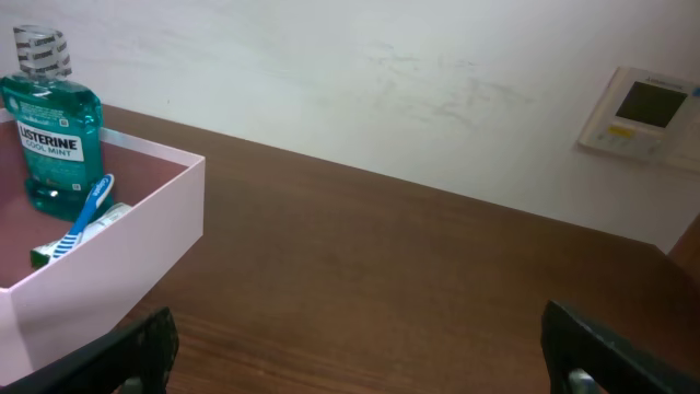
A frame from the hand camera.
Along the gripper's pointing direction, the box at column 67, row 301 lies ahead of the fingertips by 10 centimeters.
Getting the TCP in line with the teal bottle takes 25 centimeters to the left and 2 centimeters up.
The box is positioned to the gripper's left.
The z-distance from the camera to the teal bottle is 30 centimeters.
